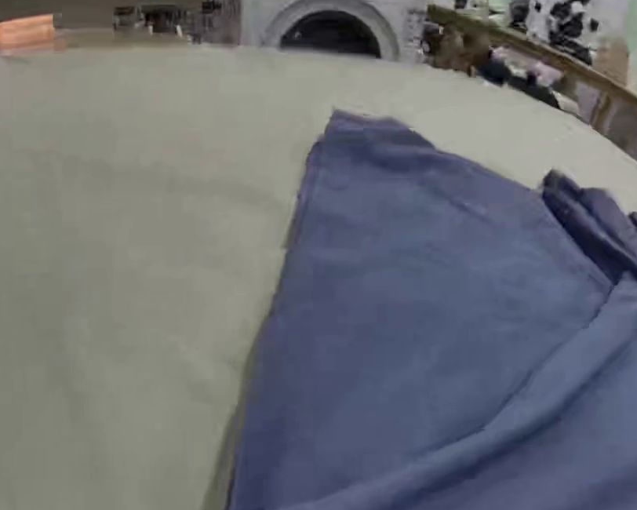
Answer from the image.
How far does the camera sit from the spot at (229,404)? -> ~6.7 in
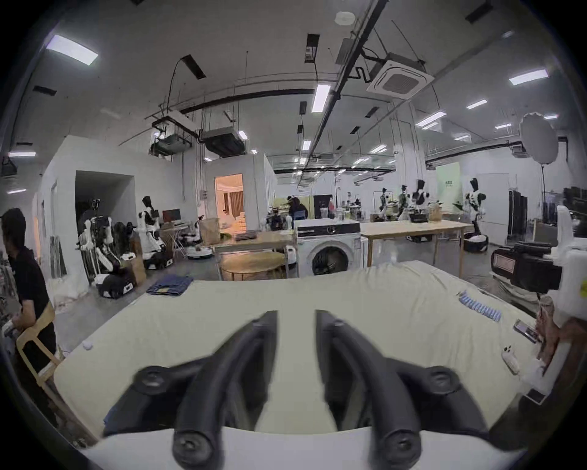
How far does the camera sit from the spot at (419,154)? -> ~200.1 in
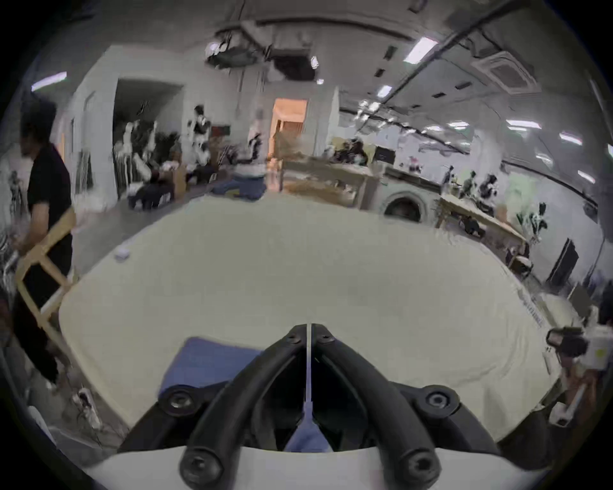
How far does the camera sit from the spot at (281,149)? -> ~53.8 in
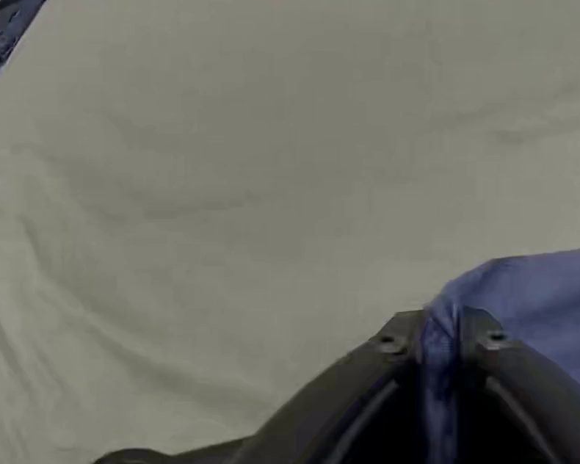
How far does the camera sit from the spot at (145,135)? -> ~12.4 in
